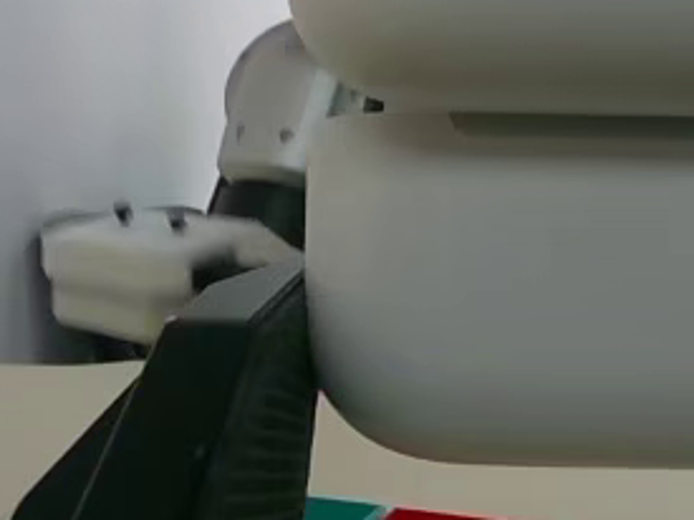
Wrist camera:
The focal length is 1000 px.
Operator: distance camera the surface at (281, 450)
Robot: 8.4 cm.
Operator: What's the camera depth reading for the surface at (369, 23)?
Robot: 7.6 cm.
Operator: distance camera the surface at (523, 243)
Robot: 8.3 cm.
